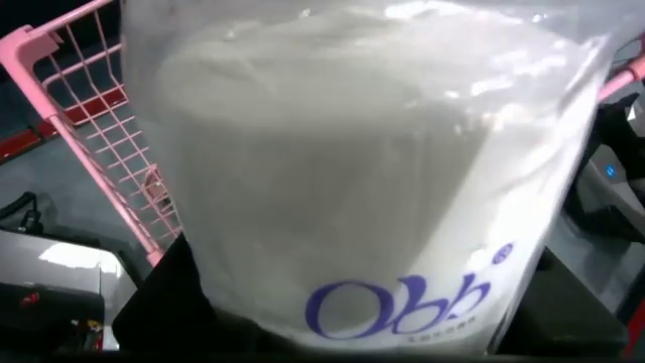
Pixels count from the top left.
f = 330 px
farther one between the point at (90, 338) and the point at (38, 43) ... the point at (90, 338)
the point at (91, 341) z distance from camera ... 69.8 cm
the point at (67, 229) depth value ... 87.2 cm
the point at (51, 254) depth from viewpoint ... 67.5 cm
